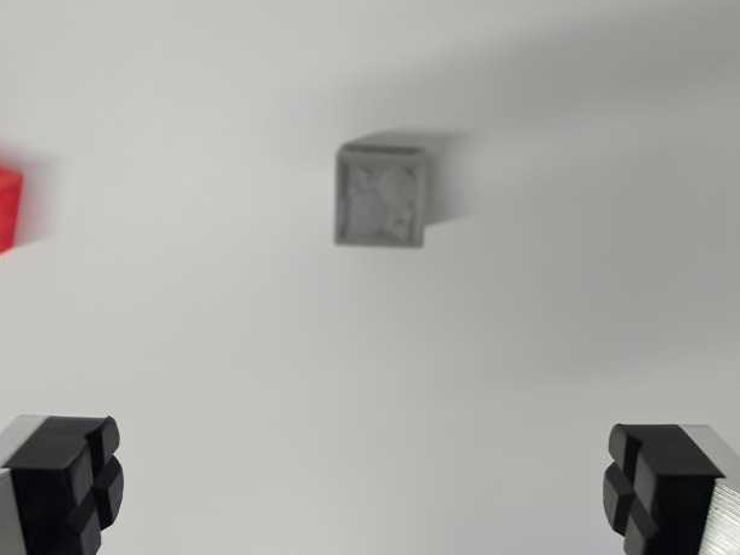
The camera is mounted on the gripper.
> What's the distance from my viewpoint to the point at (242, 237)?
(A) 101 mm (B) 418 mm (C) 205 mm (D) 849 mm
(B) 418 mm
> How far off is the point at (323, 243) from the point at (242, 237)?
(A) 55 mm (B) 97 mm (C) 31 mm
(A) 55 mm
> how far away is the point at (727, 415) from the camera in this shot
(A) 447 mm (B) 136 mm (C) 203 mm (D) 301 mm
(A) 447 mm
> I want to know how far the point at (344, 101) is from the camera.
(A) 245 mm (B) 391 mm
(B) 391 mm
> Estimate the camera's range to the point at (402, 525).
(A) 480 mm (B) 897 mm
(A) 480 mm
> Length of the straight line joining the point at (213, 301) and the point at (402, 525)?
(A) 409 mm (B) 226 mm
(B) 226 mm
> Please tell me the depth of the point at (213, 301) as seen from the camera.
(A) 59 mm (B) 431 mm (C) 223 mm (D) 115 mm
(B) 431 mm
